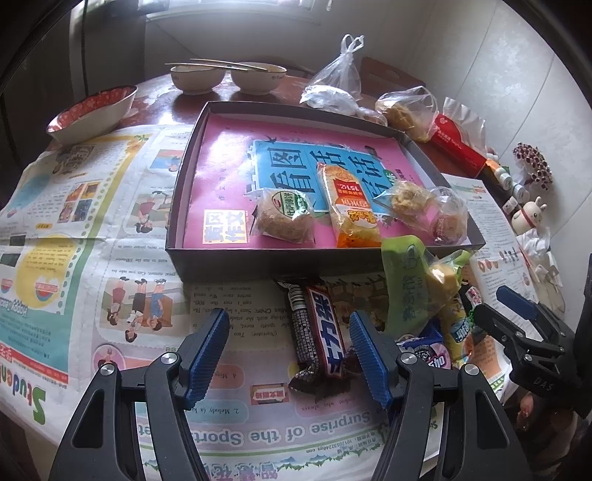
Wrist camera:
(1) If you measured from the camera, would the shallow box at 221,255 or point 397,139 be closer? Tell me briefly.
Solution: Going with the shallow box at 221,255.
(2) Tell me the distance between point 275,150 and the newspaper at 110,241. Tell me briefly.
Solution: About 7.5 in.
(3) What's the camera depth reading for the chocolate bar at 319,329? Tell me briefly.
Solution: Around 5.0 in.
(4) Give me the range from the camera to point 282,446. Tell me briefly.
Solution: Looks like 3.8 in.
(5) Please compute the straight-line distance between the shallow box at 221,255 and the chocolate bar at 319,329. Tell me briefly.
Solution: Looks like 2.7 in.
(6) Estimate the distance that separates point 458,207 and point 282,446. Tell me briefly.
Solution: Around 9.7 in.
